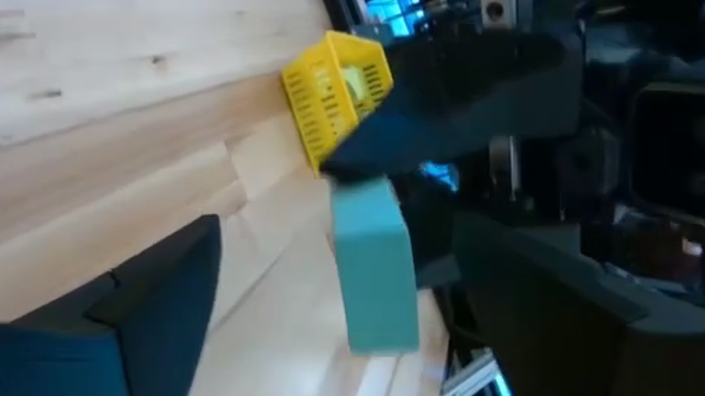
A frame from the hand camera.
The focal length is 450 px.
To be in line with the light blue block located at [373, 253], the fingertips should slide 7 mm right.
